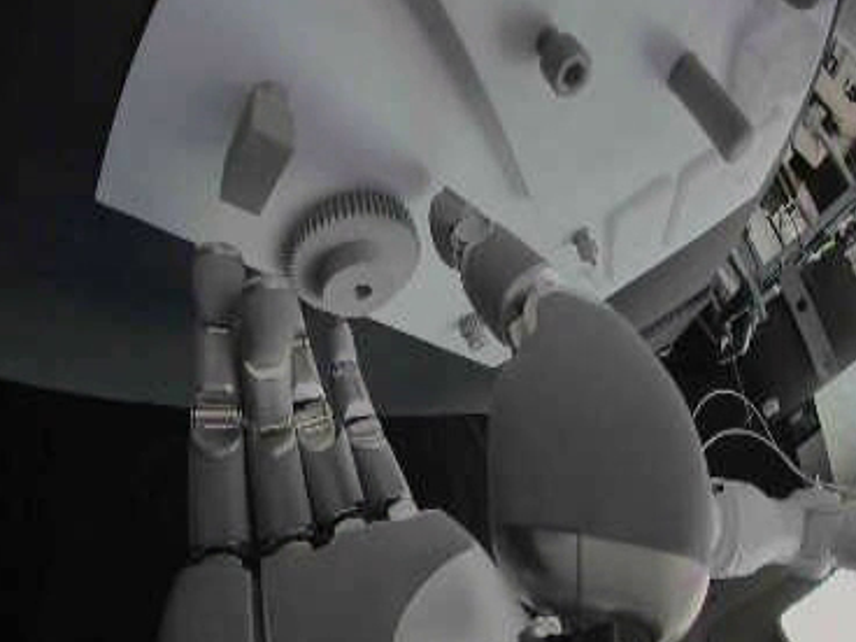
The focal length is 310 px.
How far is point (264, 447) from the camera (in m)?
0.08
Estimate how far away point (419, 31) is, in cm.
7.5
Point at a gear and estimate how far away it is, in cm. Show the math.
Position in the image: (352, 243)
Opposite edges: (309, 206), (397, 293)
Size in pixels = sqrt((397 - 309)^2 + (293 - 206)^2) = 124 px
Physical size: about 5.2 cm
Distance from the camera = focal length * physical size / size in pixels = 310 * 5.2 / 124 = 13.0 cm
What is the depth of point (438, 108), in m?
0.10
